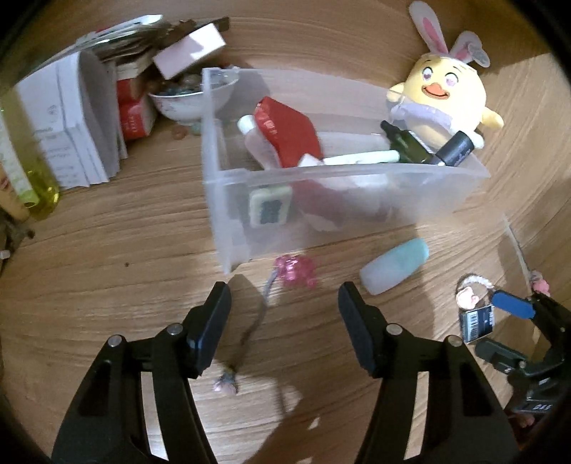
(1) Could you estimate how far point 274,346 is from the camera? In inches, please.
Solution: Approximately 4.4 in.
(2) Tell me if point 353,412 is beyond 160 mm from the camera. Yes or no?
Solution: No
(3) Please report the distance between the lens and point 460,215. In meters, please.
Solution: Close to 0.213 m.
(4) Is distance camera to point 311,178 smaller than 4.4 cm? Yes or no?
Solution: No
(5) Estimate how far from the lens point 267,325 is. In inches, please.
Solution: Depth: 4.7 in.
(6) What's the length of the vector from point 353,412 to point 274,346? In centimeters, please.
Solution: That's roughly 6.5 cm.
